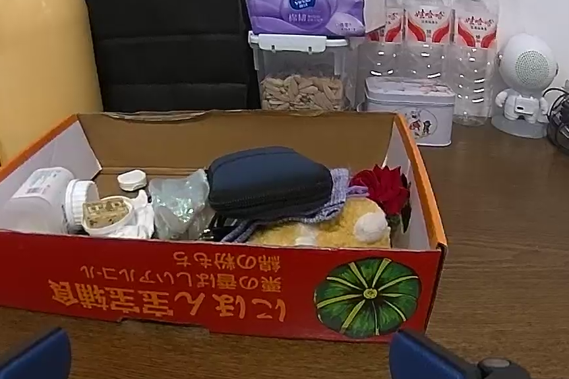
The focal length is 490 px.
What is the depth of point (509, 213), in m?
0.402
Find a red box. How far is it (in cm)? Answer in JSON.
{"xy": [214, 285], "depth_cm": 27.8}
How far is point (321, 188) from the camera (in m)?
0.276
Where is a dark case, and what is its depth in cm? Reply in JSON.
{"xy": [269, 184], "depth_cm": 27.7}
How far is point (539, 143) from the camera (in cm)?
54.2
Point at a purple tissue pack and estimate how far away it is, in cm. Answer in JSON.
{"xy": [324, 2], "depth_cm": 48.1}
